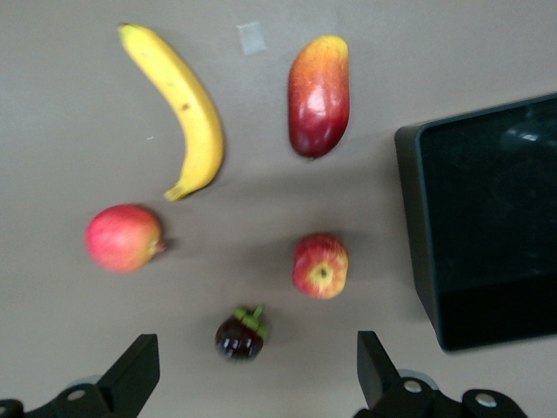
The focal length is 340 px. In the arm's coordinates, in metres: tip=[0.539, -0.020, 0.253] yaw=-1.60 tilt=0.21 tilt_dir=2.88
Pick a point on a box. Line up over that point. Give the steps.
Box: at (416, 226)
Where the gripper would land: (282, 202)
Gap right in the image ≈ 0.143 m
Gap up in the image ≈ -0.014 m
Image right, in the arm's axes = (cos(yaw), sin(yaw)) = (cos(-1.60), sin(-1.60)) = (-0.029, -1.000)
Image up, in the arm's axes = (-sin(yaw), cos(yaw)) = (1.000, -0.029)
Move = gap right × image right + gap up × image up = 0.143 × (-0.029, -1.000) + (-0.014) × (1.000, -0.029) = (-0.018, -0.143) m
Target = tip + move = (0.539, -0.020) + (-0.018, -0.143) = (0.521, -0.163) m
Distance to move = √((-0.018)² + (-0.143)²) = 0.144 m
Lined up to begin with (within 0.02 m)? 0.144 ≥ 0.02, so no
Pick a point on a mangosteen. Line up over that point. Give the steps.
Mangosteen: at (239, 336)
Where the gripper would land: (282, 202)
Gap right in the image ≈ -0.053 m
Gap up in the image ≈ -0.157 m
Image right, in the arm's axes = (cos(yaw), sin(yaw)) = (cos(-1.60), sin(-1.60)) = (-0.029, -1.000)
Image up, in the arm's axes = (-sin(yaw), cos(yaw)) = (1.000, -0.029)
Move = gap right × image right + gap up × image up = -0.053 × (-0.029, -1.000) + (-0.157) × (1.000, -0.029) = (-0.155, 0.058) m
Target = tip + move = (0.539, -0.020) + (-0.155, 0.058) = (0.384, 0.038) m
Distance to move = √((-0.155)² + 0.058²) = 0.165 m
Lined up to begin with (within 0.02 m)? 0.165 ≥ 0.02, so no
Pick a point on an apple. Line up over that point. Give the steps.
Apple: at (319, 266)
Where the gripper would land: (282, 202)
Gap right in the image ≈ 0.042 m
Gap up in the image ≈ -0.058 m
Image right, in the arm's axes = (cos(yaw), sin(yaw)) = (cos(-1.60), sin(-1.60)) = (-0.029, -1.000)
Image up, in the arm's axes = (-sin(yaw), cos(yaw)) = (1.000, -0.029)
Move = gap right × image right + gap up × image up = 0.042 × (-0.029, -1.000) + (-0.058) × (1.000, -0.029) = (-0.059, -0.040) m
Target = tip + move = (0.539, -0.020) + (-0.059, -0.040) = (0.480, -0.060) m
Distance to move = √((-0.059)² + (-0.040)²) = 0.071 m
Lined up to begin with (within 0.02 m)? 0.071 ≥ 0.02, so no
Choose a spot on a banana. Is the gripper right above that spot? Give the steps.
Banana: at (179, 109)
Where the gripper would land: (282, 202)
Gap right in the image ≈ -0.104 m
Gap up in the image ≈ 0.110 m
Image right, in the arm's axes = (cos(yaw), sin(yaw)) = (cos(-1.60), sin(-1.60)) = (-0.029, -1.000)
Image up, in the arm's axes = (-sin(yaw), cos(yaw)) = (1.000, -0.029)
Move = gap right × image right + gap up × image up = -0.104 × (-0.029, -1.000) + 0.110 × (1.000, -0.029) = (0.113, 0.101) m
Target = tip + move = (0.539, -0.020) + (0.113, 0.101) = (0.652, 0.081) m
Distance to move = √(0.113² + 0.101²) = 0.152 m
Lined up (within 0.02 m)? 0.152 ≥ 0.02, so no
